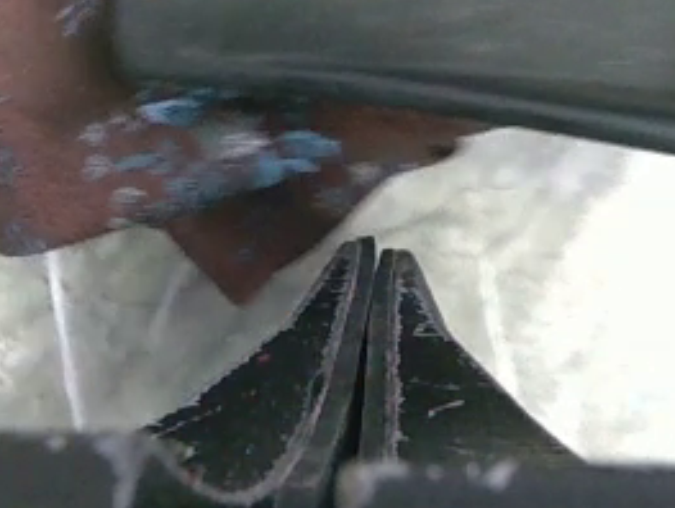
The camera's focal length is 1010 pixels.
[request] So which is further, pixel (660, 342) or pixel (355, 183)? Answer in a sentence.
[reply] Depth comparison of pixel (660, 342) and pixel (355, 183): the farther is pixel (660, 342).
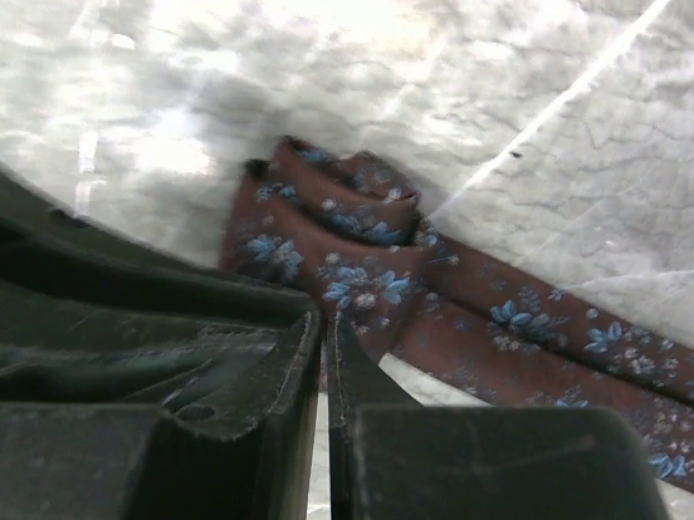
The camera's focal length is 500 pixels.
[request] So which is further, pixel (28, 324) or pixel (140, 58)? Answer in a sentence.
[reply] Depth comparison of pixel (28, 324) and pixel (140, 58): the farther is pixel (140, 58).
